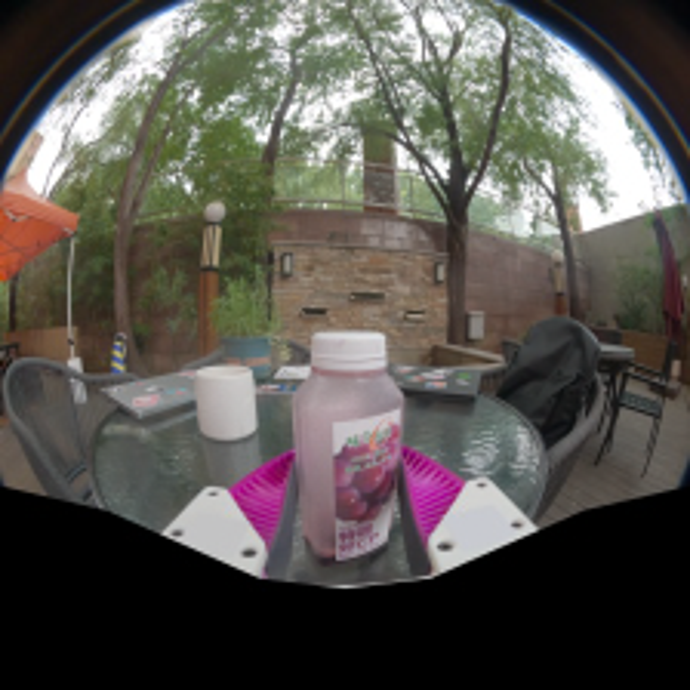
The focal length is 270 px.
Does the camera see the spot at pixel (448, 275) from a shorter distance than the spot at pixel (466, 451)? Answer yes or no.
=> No
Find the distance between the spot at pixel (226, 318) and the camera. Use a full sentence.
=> From where the picture was taken, the spot at pixel (226, 318) is about 26.5 in away.
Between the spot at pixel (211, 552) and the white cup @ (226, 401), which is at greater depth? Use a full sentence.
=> In terms of distance to the camera, between the spot at pixel (211, 552) and the white cup @ (226, 401) the larger belongs to the white cup @ (226, 401).
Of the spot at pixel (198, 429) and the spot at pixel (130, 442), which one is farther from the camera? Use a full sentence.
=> Of the spot at pixel (130, 442) and the spot at pixel (198, 429), the one farther from the camera is the spot at pixel (198, 429).
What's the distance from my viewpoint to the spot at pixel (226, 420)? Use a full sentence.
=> The distance between the lens and the spot at pixel (226, 420) is 13.1 in.
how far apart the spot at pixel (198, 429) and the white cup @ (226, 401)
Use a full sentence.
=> The actual distance between the spot at pixel (198, 429) and the white cup @ (226, 401) is close to 3.4 in.
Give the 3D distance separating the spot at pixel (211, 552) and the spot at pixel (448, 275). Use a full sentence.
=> The segment joining the spot at pixel (211, 552) and the spot at pixel (448, 275) has a length of 167.3 in.
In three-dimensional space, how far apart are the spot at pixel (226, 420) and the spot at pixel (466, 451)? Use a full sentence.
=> The vector from the spot at pixel (226, 420) to the spot at pixel (466, 451) has a length of 12.9 in.
